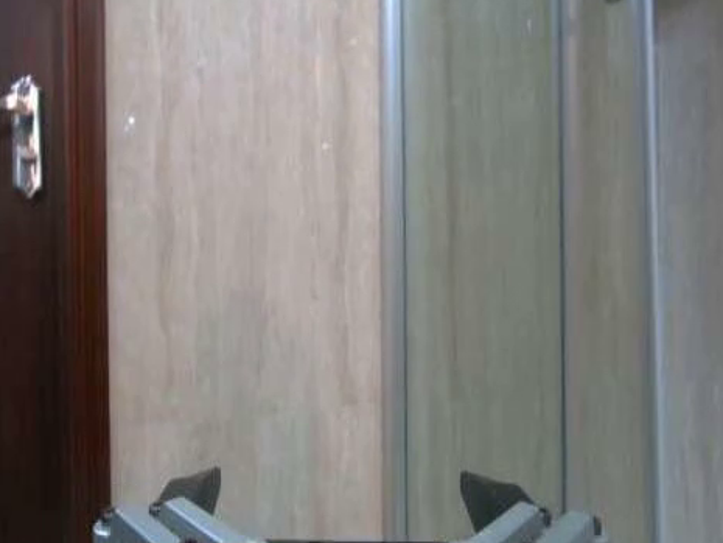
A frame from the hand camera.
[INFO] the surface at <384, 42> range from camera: 39.8 inches.
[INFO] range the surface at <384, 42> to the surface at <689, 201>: 34.5 inches.
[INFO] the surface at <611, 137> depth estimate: 25.4 inches.
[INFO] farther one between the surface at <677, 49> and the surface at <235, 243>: The surface at <677, 49>.
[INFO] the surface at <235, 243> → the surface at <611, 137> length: 22.3 inches.
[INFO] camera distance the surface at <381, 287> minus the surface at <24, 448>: 8.3 inches.
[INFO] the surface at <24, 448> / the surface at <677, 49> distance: 64.8 inches.
